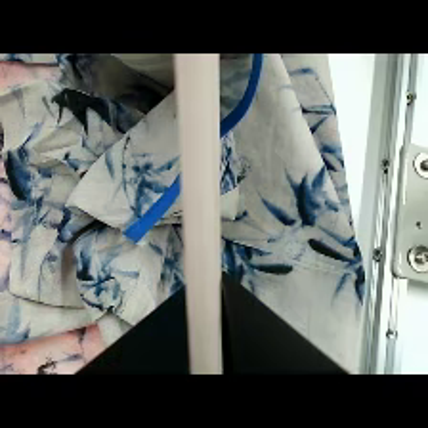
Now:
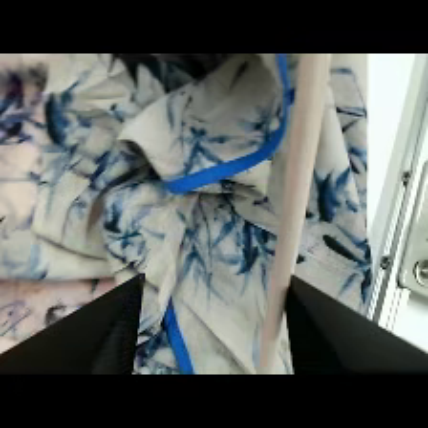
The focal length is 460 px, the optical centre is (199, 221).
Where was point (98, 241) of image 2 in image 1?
[75, 291]
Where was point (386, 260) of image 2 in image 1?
[379, 253]
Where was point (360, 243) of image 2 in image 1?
[346, 242]
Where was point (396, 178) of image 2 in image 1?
[375, 167]
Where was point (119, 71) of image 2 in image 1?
[67, 120]
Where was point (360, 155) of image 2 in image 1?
[334, 152]
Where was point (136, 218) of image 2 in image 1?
[106, 262]
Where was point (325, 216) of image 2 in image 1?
[307, 220]
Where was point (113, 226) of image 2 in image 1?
[85, 274]
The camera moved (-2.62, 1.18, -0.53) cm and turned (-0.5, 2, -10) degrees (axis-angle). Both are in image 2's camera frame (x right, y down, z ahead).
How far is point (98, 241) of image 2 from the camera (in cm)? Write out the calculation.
Same point in image 1: (75, 291)
Lens distortion: small
Without the rotation = (75, 291) rotated by (0.5, -2, 10) degrees = (48, 263)
Shift in x = 48 - 98 = -50 px
Pixels from centre = 48 - 199 = -151 px
Depth = (focal length * move right - pixels from centre * move ahead) / shift = (460 * (-2.62) - (-151) * (-0.53)) / (-50) = (-1205.2 - 80.03) / (-50) = -1285.23 / (-50) = 25.7 cm
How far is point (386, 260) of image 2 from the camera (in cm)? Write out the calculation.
Same point in image 1: (379, 253)
Lens distortion: small
Without the rotation = (379, 253) rotated by (0.5, -2, 10) degrees = (353, 278)
Shift in x = 353 - 386 = -33 px
Pixels from centre = 353 - 199 = 154 px
Depth = (focal length * move right - pixels from centre * move ahead) / shift = (460 * (-2.62) - 154 * (-0.53)) / (-33) = (-1205.2 - (-81.62)) / (-33) = -1123.58 / (-33) = 34.0 cm
